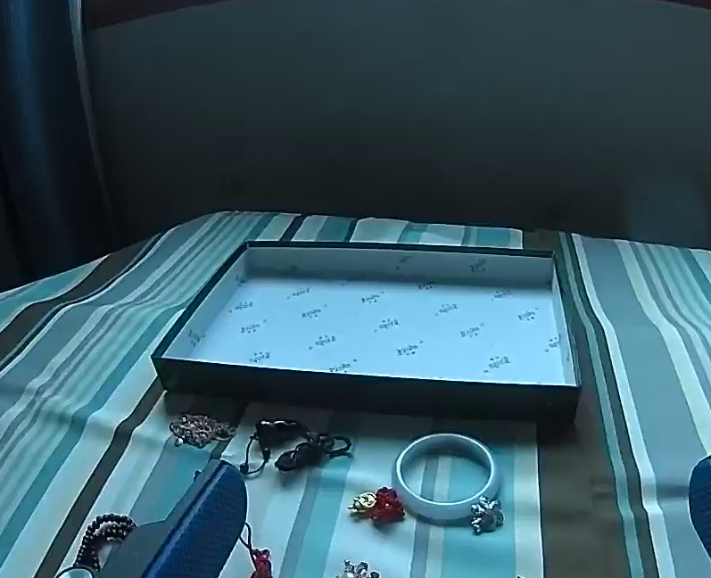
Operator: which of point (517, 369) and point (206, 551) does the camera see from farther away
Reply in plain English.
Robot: Seen from the camera, of point (517, 369) and point (206, 551) the further one is point (517, 369).
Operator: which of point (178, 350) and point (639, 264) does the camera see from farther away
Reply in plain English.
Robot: Seen from the camera, of point (178, 350) and point (639, 264) the further one is point (639, 264).
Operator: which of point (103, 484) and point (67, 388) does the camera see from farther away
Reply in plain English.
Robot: Seen from the camera, of point (103, 484) and point (67, 388) the further one is point (67, 388).
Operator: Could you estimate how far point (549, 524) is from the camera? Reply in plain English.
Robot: The depth of point (549, 524) is 0.289 meters.
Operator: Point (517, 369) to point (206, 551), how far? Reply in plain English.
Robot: The actual distance between point (517, 369) and point (206, 551) is close to 0.363 meters.
